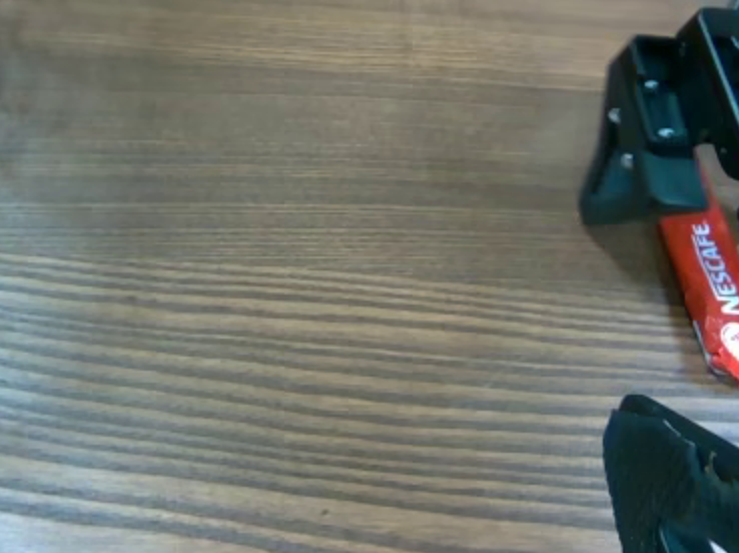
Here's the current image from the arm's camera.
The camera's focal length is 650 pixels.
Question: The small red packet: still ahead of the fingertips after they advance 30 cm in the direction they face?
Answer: no

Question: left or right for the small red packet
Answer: right

